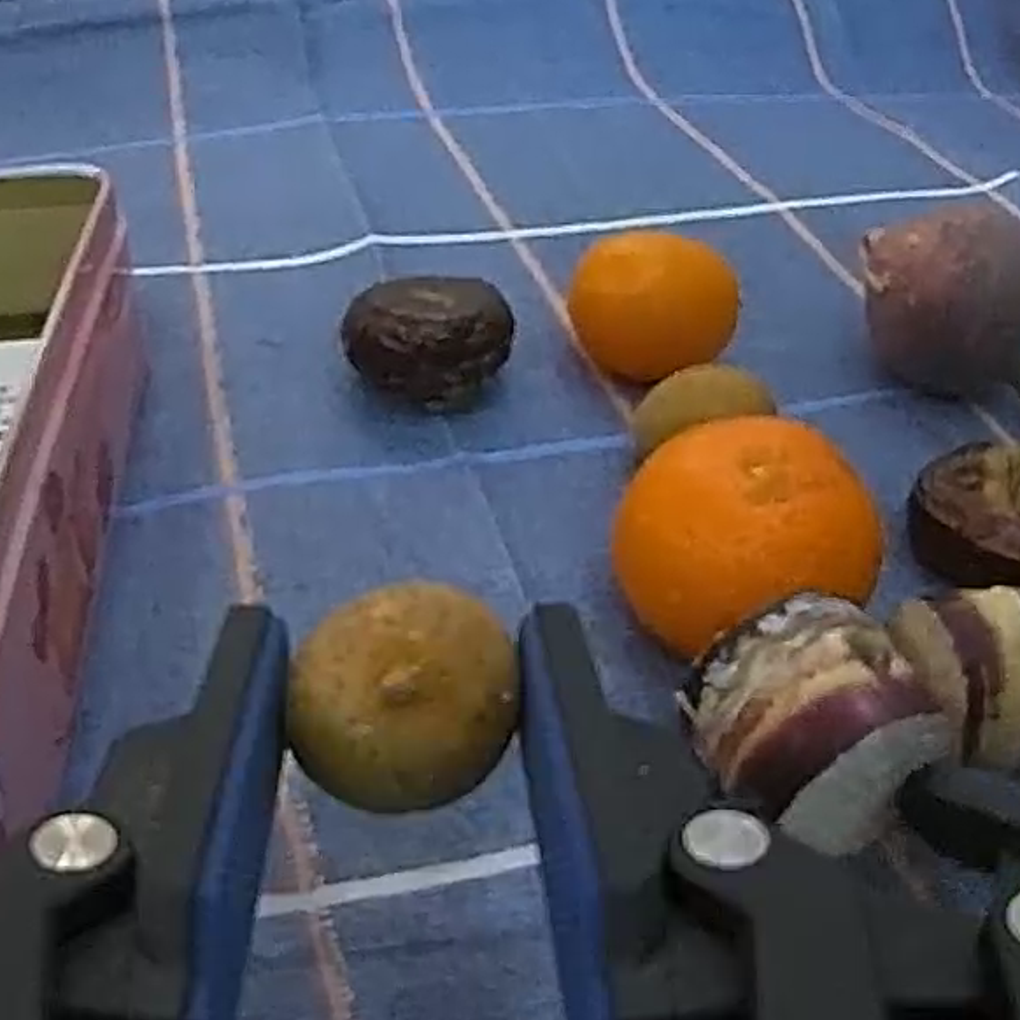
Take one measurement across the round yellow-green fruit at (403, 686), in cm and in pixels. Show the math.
True span ≈ 2.5 cm
Edge pixels: (403, 582), (403, 814)
Span in the image = 814 - 582 = 232 px
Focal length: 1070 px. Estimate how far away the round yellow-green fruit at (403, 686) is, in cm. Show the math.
Depth = focal length · true span / span in the image = 1070 · 2.5 / 232 = 11.5 cm
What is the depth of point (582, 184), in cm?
32.8
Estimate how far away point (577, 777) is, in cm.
8.7
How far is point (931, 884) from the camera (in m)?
0.136
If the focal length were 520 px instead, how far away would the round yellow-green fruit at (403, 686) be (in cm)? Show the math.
Depth = focal length · true span / span in the image = 520 · 2.5 / 232 = 5.6 cm
